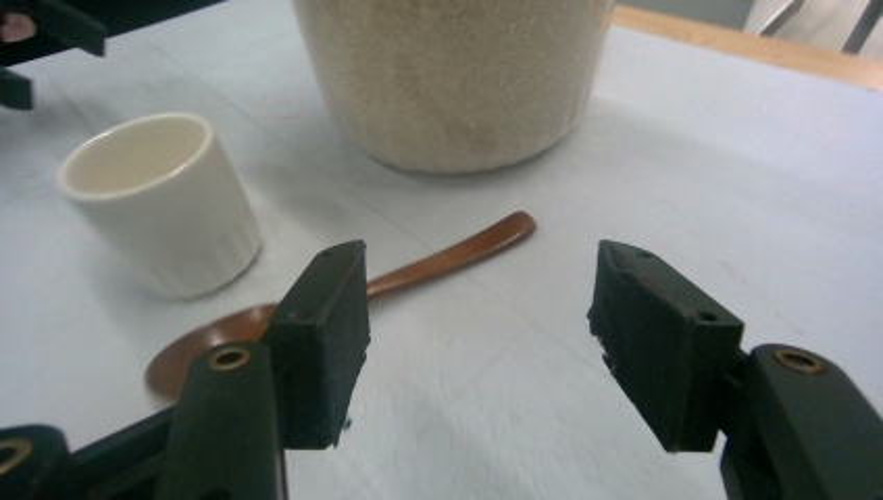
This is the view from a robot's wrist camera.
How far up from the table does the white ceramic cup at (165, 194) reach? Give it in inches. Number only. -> 3
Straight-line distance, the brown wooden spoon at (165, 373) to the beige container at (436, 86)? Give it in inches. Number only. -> 7
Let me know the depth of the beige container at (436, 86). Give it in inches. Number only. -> 8
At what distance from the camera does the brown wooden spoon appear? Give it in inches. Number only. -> 7
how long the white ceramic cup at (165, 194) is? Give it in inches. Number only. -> 3
